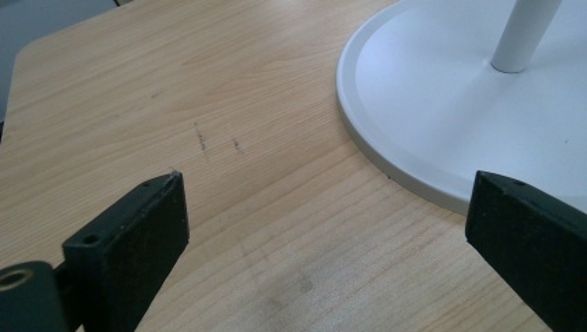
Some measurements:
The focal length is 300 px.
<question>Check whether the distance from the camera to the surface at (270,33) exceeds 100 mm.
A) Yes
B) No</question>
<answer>A)</answer>
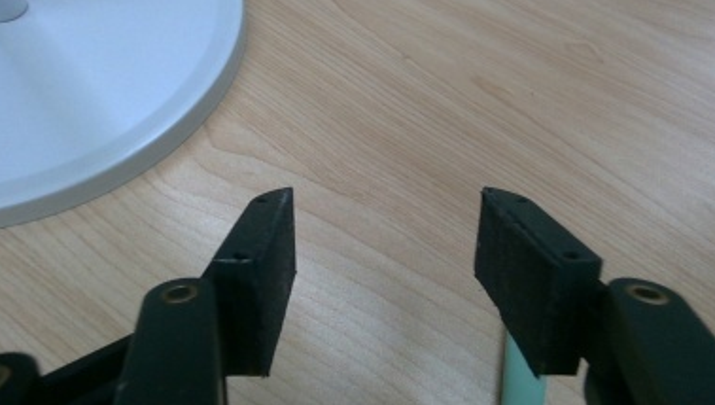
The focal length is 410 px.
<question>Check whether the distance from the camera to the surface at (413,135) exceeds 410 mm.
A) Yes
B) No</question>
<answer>B)</answer>
